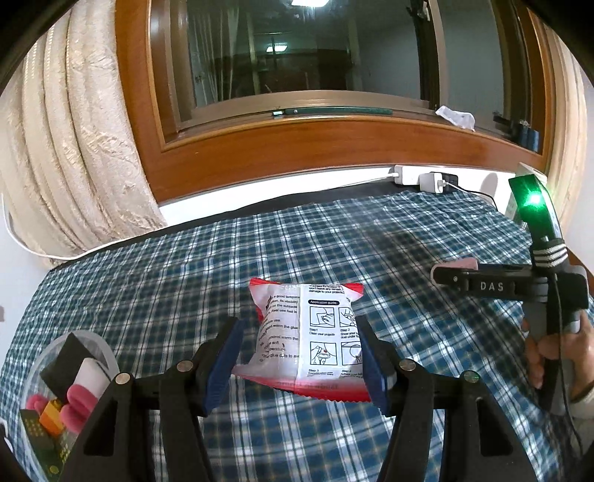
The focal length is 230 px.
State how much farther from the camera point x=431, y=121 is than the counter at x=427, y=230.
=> Point x=431, y=121 sits deeper in the scene than the counter at x=427, y=230, by 73 millimetres.
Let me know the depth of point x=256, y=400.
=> Relative to the camera, point x=256, y=400 sits at a depth of 158 millimetres.
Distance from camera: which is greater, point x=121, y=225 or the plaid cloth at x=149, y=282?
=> Depth comparison of point x=121, y=225 and the plaid cloth at x=149, y=282: the farther is point x=121, y=225.
